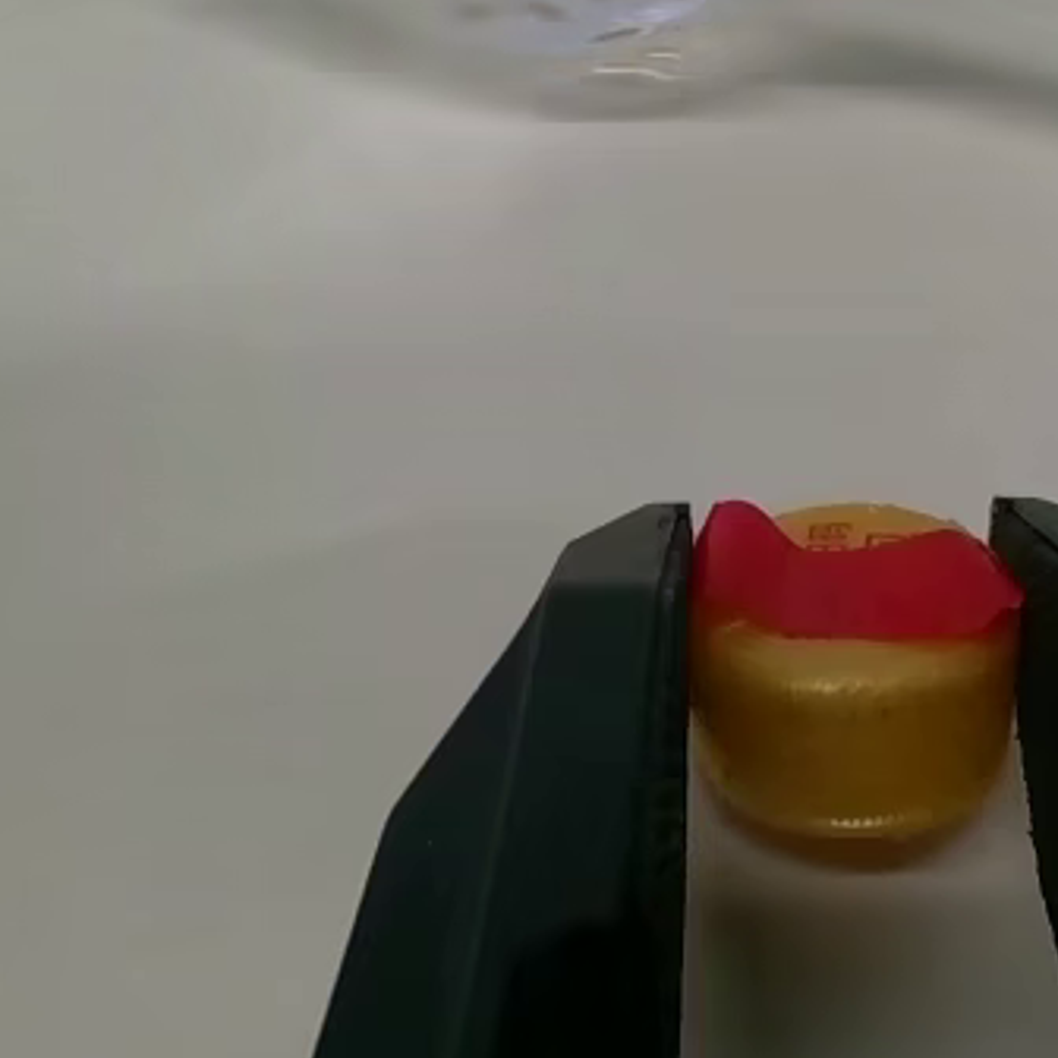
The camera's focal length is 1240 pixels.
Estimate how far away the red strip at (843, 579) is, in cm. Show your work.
Actual size ≈ 2.3 cm
Edge pixels: (701, 561), (1017, 601)
Apparent size = √((1017 - 701)² + (601 - 561)²) = 319 px
Depth = focal length × actual size / apparent size = 1240 × 2.3 / 319 = 8.9 cm
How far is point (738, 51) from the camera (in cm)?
16.6
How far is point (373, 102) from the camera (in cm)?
16.6
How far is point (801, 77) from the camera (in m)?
0.163
